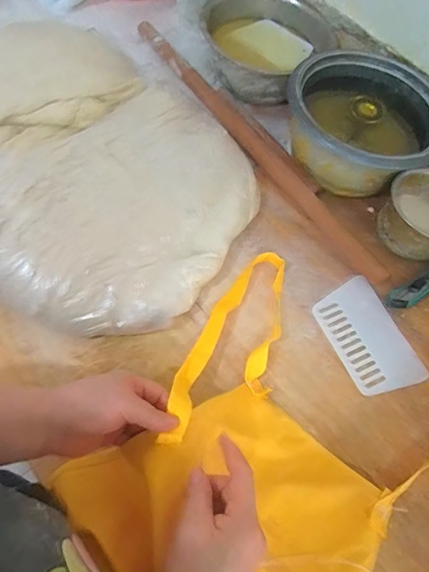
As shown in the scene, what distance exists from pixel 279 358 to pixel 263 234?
19.7 centimetres

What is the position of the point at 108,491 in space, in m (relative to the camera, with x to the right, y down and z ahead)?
(-0.110, 0.214, 0.442)

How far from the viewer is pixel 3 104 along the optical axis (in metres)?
0.590

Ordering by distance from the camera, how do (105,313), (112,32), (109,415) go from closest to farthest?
(109,415)
(105,313)
(112,32)

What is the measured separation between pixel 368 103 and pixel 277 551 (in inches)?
27.44

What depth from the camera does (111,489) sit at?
1.461 ft

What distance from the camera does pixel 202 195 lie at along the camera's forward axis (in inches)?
23.15

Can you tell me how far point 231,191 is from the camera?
602 millimetres

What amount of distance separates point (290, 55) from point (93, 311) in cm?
62.7

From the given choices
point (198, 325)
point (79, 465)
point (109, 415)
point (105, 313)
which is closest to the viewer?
point (109, 415)

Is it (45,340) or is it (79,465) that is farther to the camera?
(45,340)

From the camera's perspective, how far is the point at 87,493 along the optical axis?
437 millimetres

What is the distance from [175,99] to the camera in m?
0.656

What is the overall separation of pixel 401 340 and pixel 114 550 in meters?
0.444

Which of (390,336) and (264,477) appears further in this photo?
(390,336)

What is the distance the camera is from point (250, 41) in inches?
32.02

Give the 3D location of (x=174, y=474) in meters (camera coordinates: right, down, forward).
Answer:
(-0.039, 0.181, 0.409)

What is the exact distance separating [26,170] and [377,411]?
55.5 centimetres

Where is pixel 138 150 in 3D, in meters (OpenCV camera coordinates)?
(-0.106, -0.188, 0.587)

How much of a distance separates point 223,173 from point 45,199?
24.4 cm

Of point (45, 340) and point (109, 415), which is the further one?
point (45, 340)

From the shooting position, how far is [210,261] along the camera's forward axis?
1.875ft

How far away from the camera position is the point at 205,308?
582 millimetres
